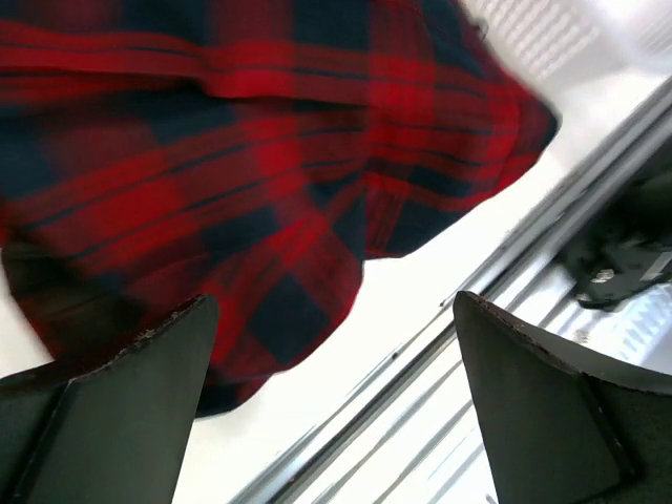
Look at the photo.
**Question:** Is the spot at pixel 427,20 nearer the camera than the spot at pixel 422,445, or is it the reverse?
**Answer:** the spot at pixel 427,20

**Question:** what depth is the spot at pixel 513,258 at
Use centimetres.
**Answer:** 35.0 cm

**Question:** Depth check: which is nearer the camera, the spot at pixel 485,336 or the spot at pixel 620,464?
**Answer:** the spot at pixel 620,464

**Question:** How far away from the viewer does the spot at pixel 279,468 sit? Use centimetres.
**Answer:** 28.5 cm

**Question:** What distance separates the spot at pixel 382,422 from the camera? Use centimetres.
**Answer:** 30.4 cm

